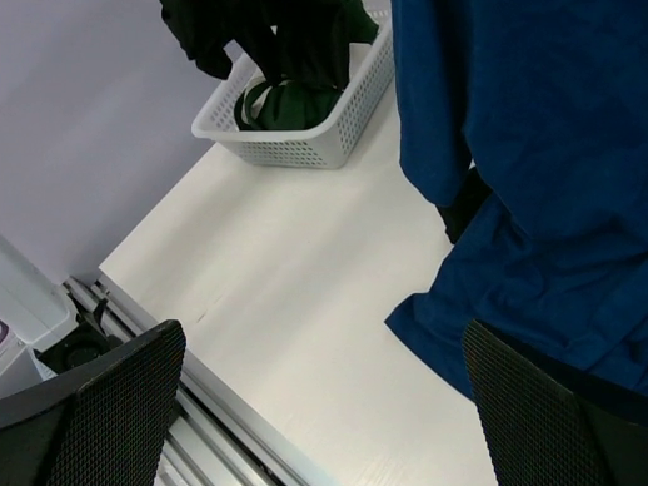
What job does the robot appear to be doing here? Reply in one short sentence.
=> It seems to be sorting or handling clothes on a table.
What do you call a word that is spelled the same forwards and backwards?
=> A palindrome
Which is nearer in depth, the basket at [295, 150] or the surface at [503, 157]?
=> the surface at [503, 157]
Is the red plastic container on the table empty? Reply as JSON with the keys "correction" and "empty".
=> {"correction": "the plastic container is white, not red", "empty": false}
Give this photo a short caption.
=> Gripper over a table of laundry
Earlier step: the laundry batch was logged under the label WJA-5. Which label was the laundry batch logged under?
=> WJA-5
